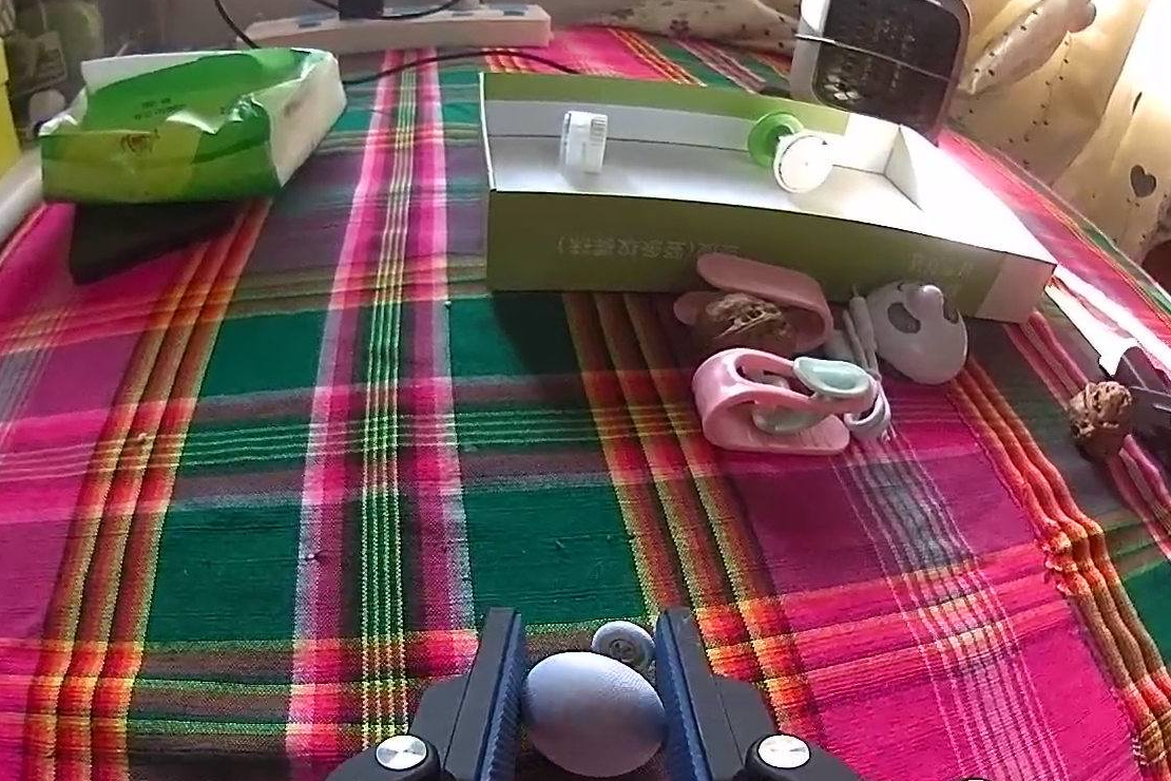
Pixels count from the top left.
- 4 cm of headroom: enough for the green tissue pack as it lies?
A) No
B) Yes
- A
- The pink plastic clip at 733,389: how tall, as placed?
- 2 cm
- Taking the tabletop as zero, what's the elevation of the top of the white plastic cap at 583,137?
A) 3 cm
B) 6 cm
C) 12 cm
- A
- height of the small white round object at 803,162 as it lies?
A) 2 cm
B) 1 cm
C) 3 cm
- C
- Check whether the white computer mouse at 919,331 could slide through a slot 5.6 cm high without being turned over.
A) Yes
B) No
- A
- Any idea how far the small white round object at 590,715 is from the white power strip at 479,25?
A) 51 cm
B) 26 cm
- A
